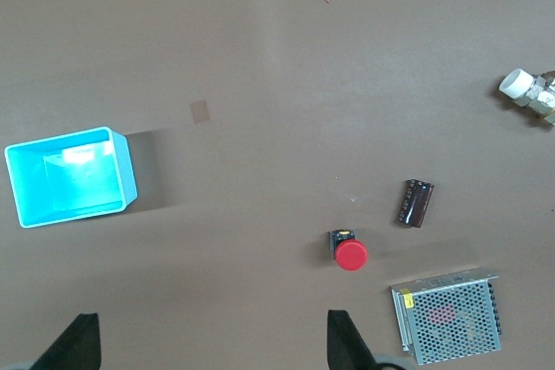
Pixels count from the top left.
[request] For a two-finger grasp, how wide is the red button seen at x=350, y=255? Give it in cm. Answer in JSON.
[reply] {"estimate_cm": 4.0}
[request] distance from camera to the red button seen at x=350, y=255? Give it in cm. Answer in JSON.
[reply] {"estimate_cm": 46.6}
